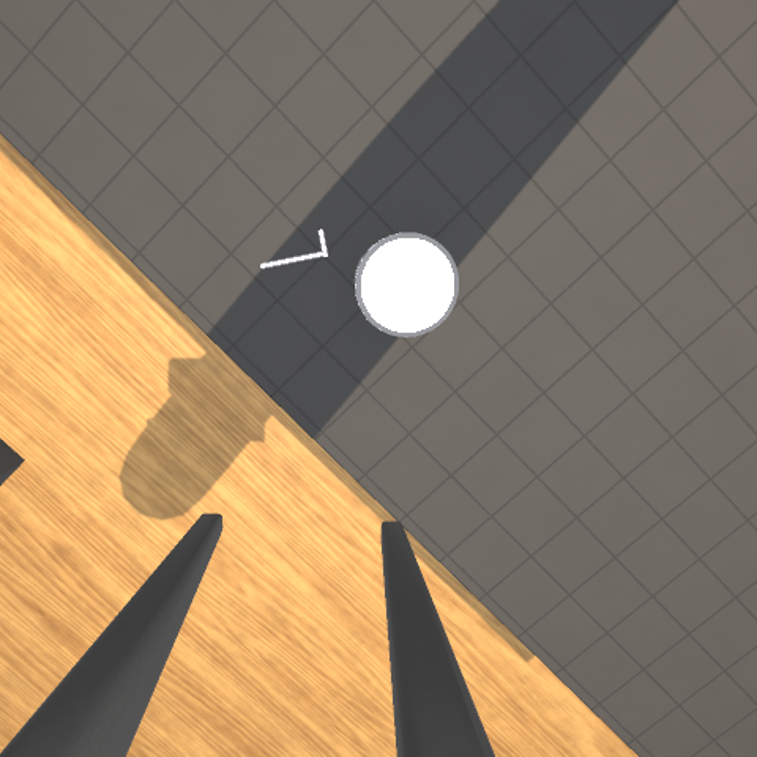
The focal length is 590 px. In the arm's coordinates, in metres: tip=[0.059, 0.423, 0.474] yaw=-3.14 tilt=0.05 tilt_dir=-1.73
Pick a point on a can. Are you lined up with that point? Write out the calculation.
Can: at (406, 284)
Going straight down, the gripper lands at: (338, 329)
Error right in the picture ≈ 0.048 m
Error up in the picture ≈ 0.047 m
Picture right, in the arm's axes = (cos(yaw), sin(yaw)) = (cos(-3.14), sin(-3.14)) = (-1.000, -0.002)
Picture up, in the arm's axes = (-sin(yaw), cos(yaw)) = (0.002, -1.000)
Move = error right × picture right + error up × picture up = 0.048 × (-1.000, -0.002) + 0.047 × (0.002, -1.000) = (-0.048, -0.047) m
Target = tip + move = (0.059, 0.423) + (-0.048, -0.047) = (0.011, 0.376) m
Distance to move = √((-0.048)² + (-0.047)²) = 0.067 m
Lined up (within 0.02 m)? 0.067 ≥ 0.02, so no
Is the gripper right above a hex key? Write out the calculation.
Hex key: at (300, 257)
Going straight down, the gripper lands at: (338, 329)
Error right in the picture ≈ -0.036 m
Error up in the picture ≈ 0.062 m
Picture right, in the arm's axes = (cos(yaw), sin(yaw)) = (cos(-3.14), sin(-3.14)) = (-1.000, -0.002)
Picture up, in the arm's axes = (-sin(yaw), cos(yaw)) = (0.002, -1.000)
Move = error right × picture right + error up × picture up = -0.036 × (-1.000, -0.002) + 0.062 × (0.002, -1.000) = (0.036, -0.062) m
Target = tip + move = (0.059, 0.423) + (0.036, -0.062) = (0.095, 0.361) m
Distance to move = √(0.036² + (-0.062)²) = 0.072 m
Lined up (within 0.02 m)? 0.072 ≥ 0.02, so no
